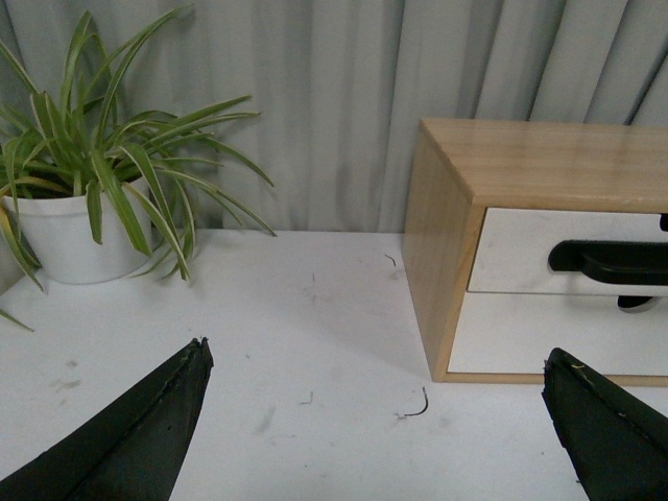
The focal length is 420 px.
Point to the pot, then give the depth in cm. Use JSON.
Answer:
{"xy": [63, 240], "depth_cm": 49.9}

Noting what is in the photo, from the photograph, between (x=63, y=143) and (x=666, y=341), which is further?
(x=63, y=143)

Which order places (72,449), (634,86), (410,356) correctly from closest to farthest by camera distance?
(72,449)
(410,356)
(634,86)

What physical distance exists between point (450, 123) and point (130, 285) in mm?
464

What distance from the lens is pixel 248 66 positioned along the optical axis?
1.822 ft

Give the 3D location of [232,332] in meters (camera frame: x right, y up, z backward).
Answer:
(-0.119, -0.089, -0.489)

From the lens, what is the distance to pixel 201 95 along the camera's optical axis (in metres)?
0.585

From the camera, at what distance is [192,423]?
0.093m

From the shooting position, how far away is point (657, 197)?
32.0cm

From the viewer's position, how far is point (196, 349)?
0.093 metres

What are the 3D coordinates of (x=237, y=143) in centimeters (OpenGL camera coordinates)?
(-14.2, 16.7, -61.4)

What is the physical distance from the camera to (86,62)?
0.552 meters

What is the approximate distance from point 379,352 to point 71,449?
1.379 feet

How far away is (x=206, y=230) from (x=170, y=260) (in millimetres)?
109

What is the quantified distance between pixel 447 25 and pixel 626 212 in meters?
0.335

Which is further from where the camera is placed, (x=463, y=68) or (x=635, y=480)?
(x=463, y=68)

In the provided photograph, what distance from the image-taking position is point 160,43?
1.773 ft

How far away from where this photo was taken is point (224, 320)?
504 millimetres
